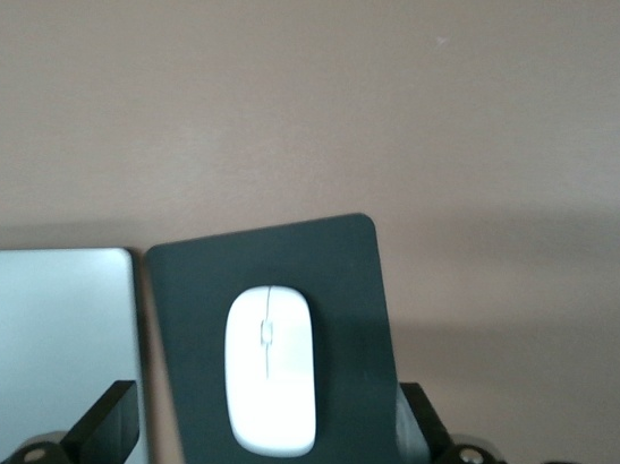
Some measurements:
The remaining forward travel before the fingers are even with the mouse located at <270, 369> is 110 mm.
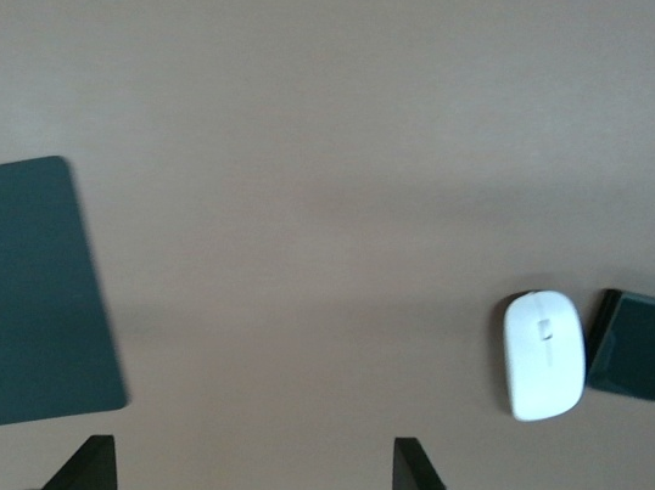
The remaining forward travel before the fingers are even with the mouse is 204 mm.
